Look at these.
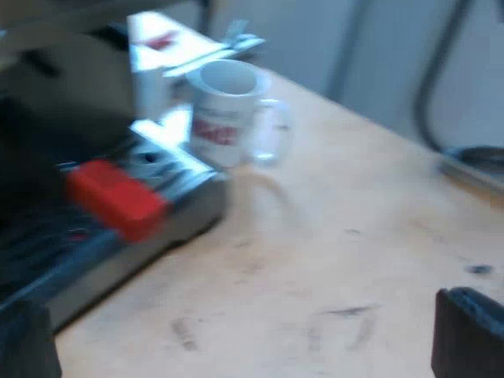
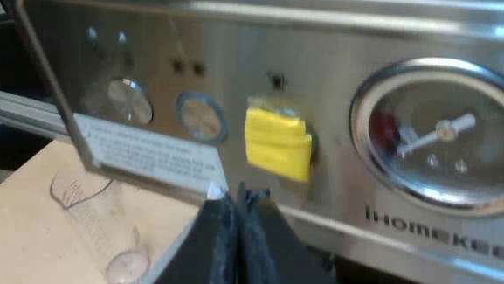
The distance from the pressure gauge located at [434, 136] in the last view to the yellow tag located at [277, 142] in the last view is 0.044 m.
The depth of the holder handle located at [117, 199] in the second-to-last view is 0.247 m.
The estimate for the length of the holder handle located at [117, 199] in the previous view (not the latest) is 0.051 m.
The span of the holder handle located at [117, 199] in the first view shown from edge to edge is 0.027 m.
